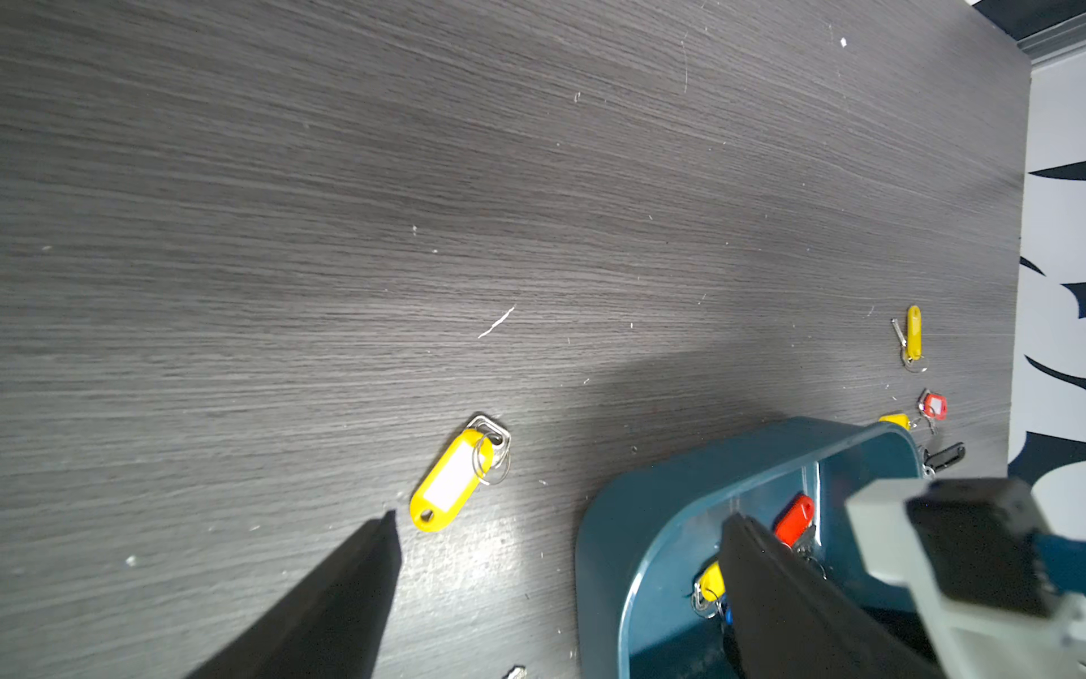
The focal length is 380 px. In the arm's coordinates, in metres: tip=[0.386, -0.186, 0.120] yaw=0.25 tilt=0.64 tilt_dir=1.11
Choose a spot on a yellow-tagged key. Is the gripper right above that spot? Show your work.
Yellow-tagged key: at (453, 480)
Where the gripper would land: (463, 442)
Gap right in the picture: about -0.004 m
Gap up in the picture: about -0.017 m
Picture right, in the arm's axes = (cos(yaw), sin(yaw)) = (cos(0.25), sin(0.25)) = (0.969, 0.247)
Picture up, in the arm's axes = (-sin(yaw), cos(yaw)) = (-0.247, 0.969)
Move = gap right * picture right + gap up * picture up = -0.004 * (0.969, 0.247) + (-0.017) * (-0.247, 0.969) = (0.000, -0.017) m
Target = tip + move = (0.386, -0.186) + (0.000, -0.017) = (0.386, -0.203) m
Length of the move = sqrt(0.000^2 + (-0.017)^2) = 0.017 m
Lined up (within 0.02 m)? 0.017 < 0.02, so yes
